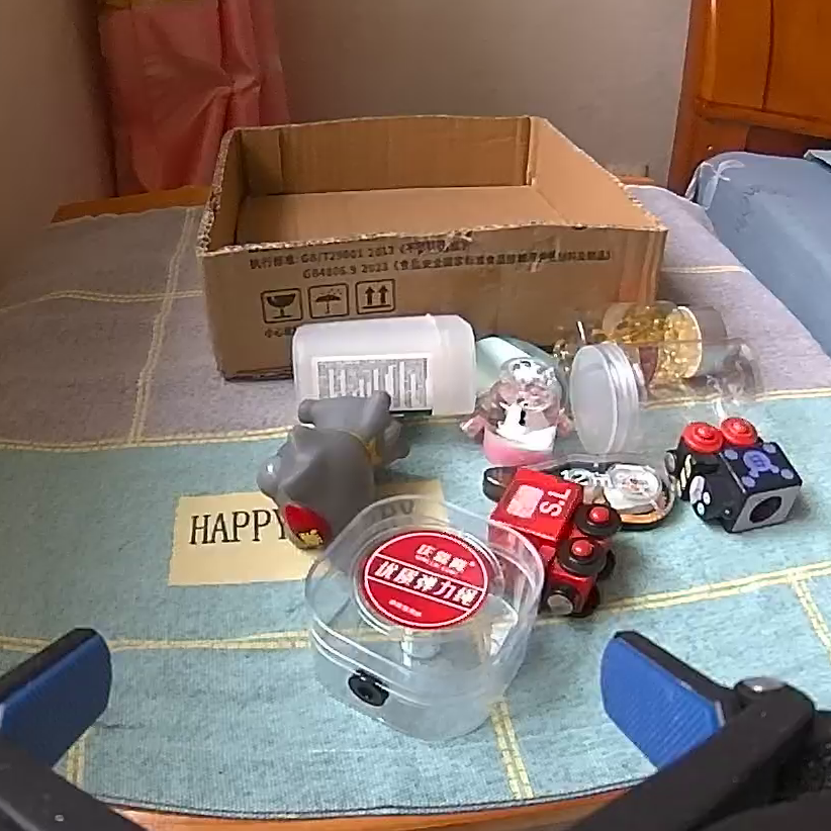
[INFO] distance camera to the grey plush toy at pixel (317, 479): 28.1 cm.
[INFO] farther target (the cardboard box, the red toy train at pixel (548, 506)): The cardboard box.
[INFO] the red round label at pixel (425, 575)_width: 4.5 cm.
[INFO] nearer the camera, the red round label at pixel (425, 575) or the white bottle: The red round label.
